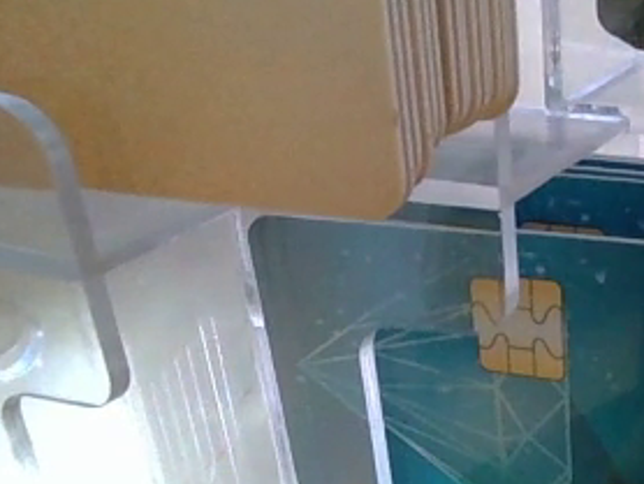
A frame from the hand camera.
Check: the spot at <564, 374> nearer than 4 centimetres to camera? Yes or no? No
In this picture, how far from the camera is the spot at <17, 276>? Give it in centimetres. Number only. 10
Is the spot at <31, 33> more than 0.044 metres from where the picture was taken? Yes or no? Yes
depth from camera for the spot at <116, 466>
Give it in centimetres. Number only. 12
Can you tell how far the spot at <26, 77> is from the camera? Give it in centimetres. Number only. 8
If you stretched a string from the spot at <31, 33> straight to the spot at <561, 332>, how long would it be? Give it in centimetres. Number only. 5
